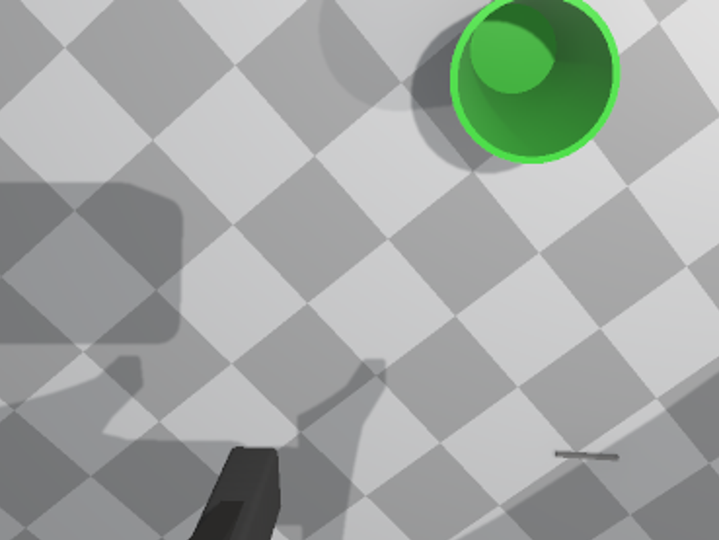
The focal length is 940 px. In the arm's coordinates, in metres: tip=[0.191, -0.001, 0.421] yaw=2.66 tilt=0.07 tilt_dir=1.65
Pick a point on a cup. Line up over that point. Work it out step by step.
Cup: pixel (534, 78)
Where the gripper would land: (439, 74)
Gap right in the picture: about 0.046 m
Gap up in the picture: about -0.002 m
Picture right, in the arm's axes = (cos(yaw), sin(yaw)) = (cos(2.66), sin(2.66)) = (-0.886, 0.463)
Picture up, in the arm's axes = (-sin(yaw), cos(yaw)) = (-0.463, -0.886)
Move = gap right * picture right + gap up * picture up = 0.046 * (-0.886, 0.463) + (-0.002) * (-0.463, -0.886) = (-0.040, 0.023) m
Goal = tip + move = (0.191, -0.001) + (-0.040, 0.023) = (0.151, 0.022) m
Distance to move = sqrt((-0.040)^2 + 0.023^2) = 0.046 m
Lined up before the move (within 0.02 m)? 0.046 >= 0.02, so no
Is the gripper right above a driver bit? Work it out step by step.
Driver bit: pixel (587, 455)
Where the gripper would land: (439, 74)
Gap right in the picture: about 0.087 m
Gap up in the picture: about -0.215 m
Picture right, in the arm's axes = (cos(yaw), sin(yaw)) = (cos(2.66), sin(2.66)) = (-0.886, 0.463)
Picture up, in the arm's axes = (-sin(yaw), cos(yaw)) = (-0.463, -0.886)
Move = gap right * picture right + gap up * picture up = 0.087 * (-0.886, 0.463) + (-0.215) * (-0.463, -0.886) = (0.022, 0.231) m
Goal = tip + move = (0.191, -0.001) + (0.022, 0.231) = (0.213, 0.230) m
Distance to move = sqrt(0.022^2 + 0.231^2) = 0.232 m
Lined up (within 0.02 m)? 0.232 >= 0.02, so no
